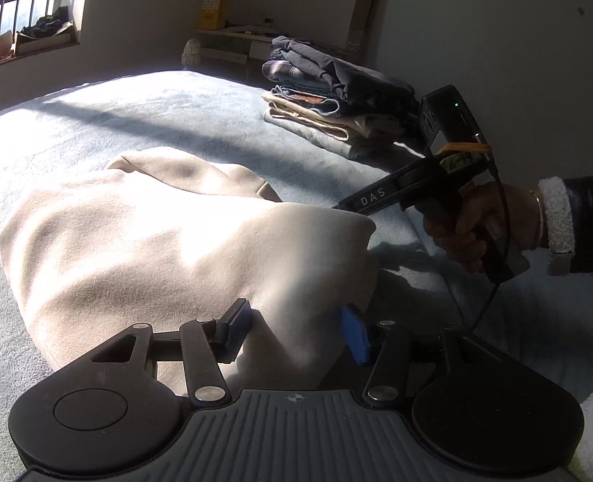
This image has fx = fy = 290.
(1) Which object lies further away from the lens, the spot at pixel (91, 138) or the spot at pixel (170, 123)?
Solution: the spot at pixel (170, 123)
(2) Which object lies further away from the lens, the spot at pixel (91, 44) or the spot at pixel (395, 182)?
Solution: the spot at pixel (91, 44)
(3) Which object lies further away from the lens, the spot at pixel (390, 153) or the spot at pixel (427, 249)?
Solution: the spot at pixel (390, 153)
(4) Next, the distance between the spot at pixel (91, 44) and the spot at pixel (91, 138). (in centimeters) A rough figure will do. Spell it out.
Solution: one hundred twenty-eight centimetres
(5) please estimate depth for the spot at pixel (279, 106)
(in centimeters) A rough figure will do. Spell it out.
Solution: fifty-five centimetres
